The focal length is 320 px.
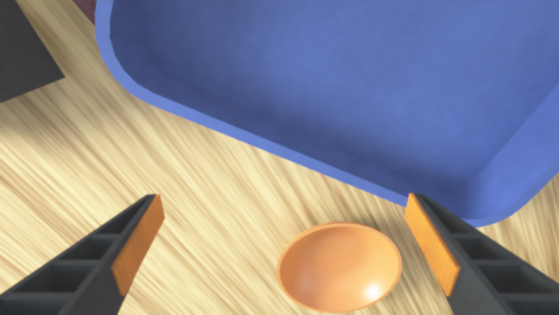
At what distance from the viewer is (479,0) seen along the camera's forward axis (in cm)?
19.8

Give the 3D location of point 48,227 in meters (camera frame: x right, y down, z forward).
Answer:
(-0.214, 0.064, 0.293)

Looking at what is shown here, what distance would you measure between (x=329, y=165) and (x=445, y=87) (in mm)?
103

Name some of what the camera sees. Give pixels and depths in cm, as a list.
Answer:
- plug [87, 9]: 19.8 cm
- bowl [339, 267]: 30.6 cm

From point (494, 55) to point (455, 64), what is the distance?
26 millimetres

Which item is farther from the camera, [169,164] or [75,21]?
[169,164]

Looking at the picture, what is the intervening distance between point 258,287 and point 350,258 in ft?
0.33

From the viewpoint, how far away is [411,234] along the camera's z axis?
0.29 m

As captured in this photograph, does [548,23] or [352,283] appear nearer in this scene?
[548,23]

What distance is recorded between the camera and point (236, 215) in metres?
0.28

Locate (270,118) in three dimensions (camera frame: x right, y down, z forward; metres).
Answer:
(-0.007, -0.029, 0.233)

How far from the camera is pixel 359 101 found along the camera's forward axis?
0.755 feet

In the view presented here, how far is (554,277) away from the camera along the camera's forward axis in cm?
31.4

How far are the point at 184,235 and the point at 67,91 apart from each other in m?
0.15

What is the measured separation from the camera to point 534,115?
0.23 meters

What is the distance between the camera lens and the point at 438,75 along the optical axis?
0.22m

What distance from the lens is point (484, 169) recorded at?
254mm
